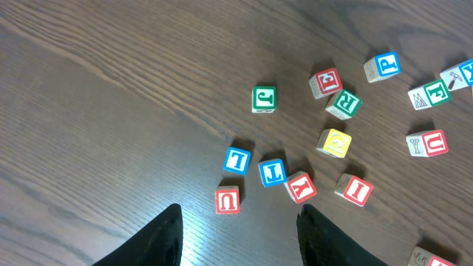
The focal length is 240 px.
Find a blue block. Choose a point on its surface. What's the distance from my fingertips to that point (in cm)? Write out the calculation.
Where the fingertips would meet: at (235, 218), depth ≈ 9.5 cm
Blue block: at (239, 156), depth ≈ 30.9 cm
Ahead = object depth - fingertip depth = 30.9 - 9.5 = 21.4 cm
Right of the fingertips ≈ 0.2 cm
Down from the fingertips ≈ -0.4 cm
Straight-line distance = sqrt(ahead^2 + right^2 + down^2) = sqrt(21.4^2 + 0.2^2 + (-0.4)^2) = 21.4 cm
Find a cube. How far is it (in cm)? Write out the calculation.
Location: (334, 141)
Opposite edges: (329, 154), (338, 131)
Size in the image = sqrt((338 - 329)^2 + (154 - 131)^2) = 25 px
Actual size ≈ 3.3 cm
Distance = focal length * actual size / size in the image = 240 * 3.3 / 25 = 31.7 cm
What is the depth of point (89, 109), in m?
0.34
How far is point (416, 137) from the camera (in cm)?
32.1
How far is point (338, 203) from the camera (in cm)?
33.6
